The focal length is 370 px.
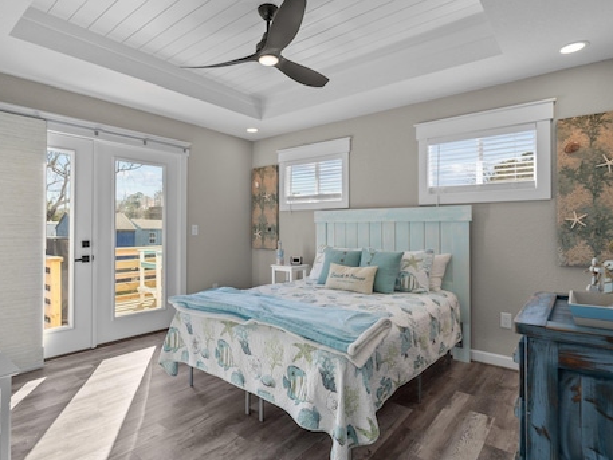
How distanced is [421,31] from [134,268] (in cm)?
343

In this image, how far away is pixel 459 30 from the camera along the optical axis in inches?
111

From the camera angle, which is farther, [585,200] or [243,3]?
[585,200]

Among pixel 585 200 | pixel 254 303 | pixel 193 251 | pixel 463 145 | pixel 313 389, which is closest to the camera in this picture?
pixel 313 389

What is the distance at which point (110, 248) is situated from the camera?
353 centimetres

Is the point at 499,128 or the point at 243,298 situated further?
the point at 499,128

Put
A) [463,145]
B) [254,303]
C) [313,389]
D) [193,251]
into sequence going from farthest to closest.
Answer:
[193,251] → [463,145] → [254,303] → [313,389]

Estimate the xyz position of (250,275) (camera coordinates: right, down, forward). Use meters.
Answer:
(-0.81, 0.64, 5.09)

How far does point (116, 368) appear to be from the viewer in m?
2.95

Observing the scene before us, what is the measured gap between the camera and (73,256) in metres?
3.25

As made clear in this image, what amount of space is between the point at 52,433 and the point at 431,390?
246 cm

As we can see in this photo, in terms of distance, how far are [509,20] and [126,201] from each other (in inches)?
138

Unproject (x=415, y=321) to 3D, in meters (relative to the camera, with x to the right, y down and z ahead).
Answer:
(0.71, 0.61, 2.49)

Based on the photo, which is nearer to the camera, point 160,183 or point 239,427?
point 239,427

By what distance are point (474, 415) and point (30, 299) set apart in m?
3.42

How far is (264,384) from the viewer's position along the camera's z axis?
82.6 inches

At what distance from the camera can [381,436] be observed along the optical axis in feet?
6.92

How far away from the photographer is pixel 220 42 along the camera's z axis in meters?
2.85

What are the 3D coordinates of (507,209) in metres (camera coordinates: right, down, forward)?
(1.68, -0.17, 3.21)

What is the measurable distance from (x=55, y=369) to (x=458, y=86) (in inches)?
164

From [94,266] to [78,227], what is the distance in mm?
404

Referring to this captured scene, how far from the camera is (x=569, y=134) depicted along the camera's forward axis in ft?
9.63

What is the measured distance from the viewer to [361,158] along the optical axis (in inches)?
160
